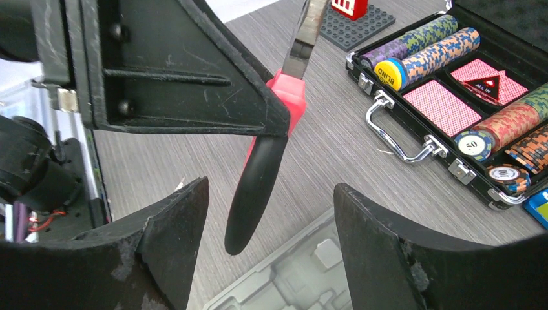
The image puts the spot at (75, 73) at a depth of 10 centimetres.
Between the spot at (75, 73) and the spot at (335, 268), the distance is 30 centimetres.
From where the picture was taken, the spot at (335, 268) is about 31 centimetres away.
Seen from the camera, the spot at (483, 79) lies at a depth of 42 centimetres.
